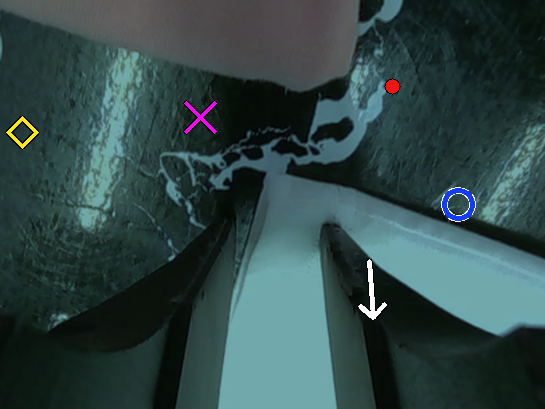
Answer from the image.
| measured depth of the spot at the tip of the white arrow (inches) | 3.4 |
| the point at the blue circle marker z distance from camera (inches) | 5.9 |
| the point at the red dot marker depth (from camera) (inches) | 5.3 |
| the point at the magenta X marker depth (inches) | 5.4 |
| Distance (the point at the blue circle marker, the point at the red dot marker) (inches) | 1.6 |
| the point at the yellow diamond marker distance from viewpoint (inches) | 5.5 |
